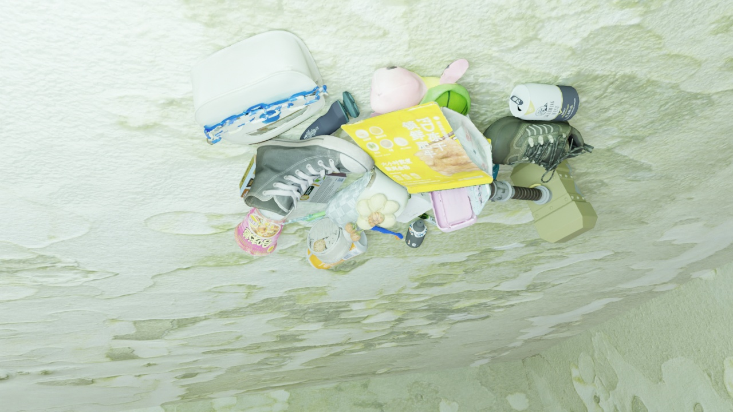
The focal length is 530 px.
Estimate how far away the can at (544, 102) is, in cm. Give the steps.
Opposite edges: (508, 100), (579, 102)
Real size: about 12.8 cm
Apparent size = sqrt((579 - 508)^2 + (102 - 100)^2) = 71 px
Distance from the camera = focal length * real size / apparent size = 530 * 12.8 / 71 = 95.5 cm
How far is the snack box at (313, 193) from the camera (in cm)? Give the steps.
Opposite edges: (243, 176), (335, 193)
Real size: about 18.5 cm
Apparent size = sqrt((335 - 243)^2 + (193 - 176)^2) = 94 px
Distance from the camera = focal length * real size / apparent size = 530 * 18.5 / 94 = 104.3 cm
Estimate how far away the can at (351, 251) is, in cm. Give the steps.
Opposite edges: (308, 261), (367, 243)
Real size: about 15.1 cm
Apparent size = sqrt((367 - 308)^2 + (261 - 243)^2) = 62 px
Distance from the camera = focal length * real size / apparent size = 530 * 15.1 / 62 = 129.1 cm
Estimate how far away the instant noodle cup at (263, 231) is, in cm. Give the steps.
Opposite edges: (267, 210), (251, 254)
Real size: about 9.9 cm
Apparent size = sqrt((267 - 251)^2 + (254 - 210)^2) = 47 px
Distance from the camera = focal length * real size / apparent size = 530 * 9.9 / 47 = 111.6 cm
